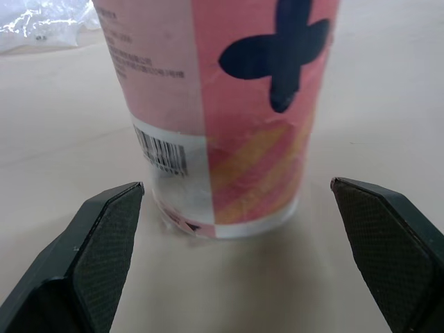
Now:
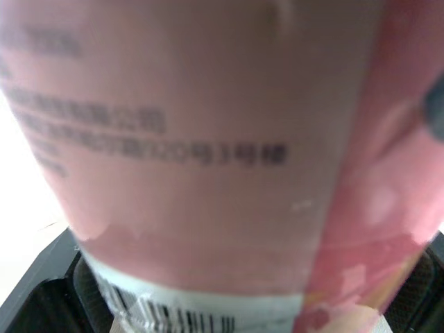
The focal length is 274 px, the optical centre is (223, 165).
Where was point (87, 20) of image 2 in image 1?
out of view
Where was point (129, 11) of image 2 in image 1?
out of view
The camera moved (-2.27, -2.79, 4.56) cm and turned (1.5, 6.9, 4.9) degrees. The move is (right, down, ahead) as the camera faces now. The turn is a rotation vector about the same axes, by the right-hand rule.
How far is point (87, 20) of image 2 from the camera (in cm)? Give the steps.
Same point in image 1: out of view, so can't triangulate
Estimated depth ≈ 3.6 cm
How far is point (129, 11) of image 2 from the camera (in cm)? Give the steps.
Same point in image 1: out of view, so can't triangulate
Estimated depth ≈ 3.4 cm
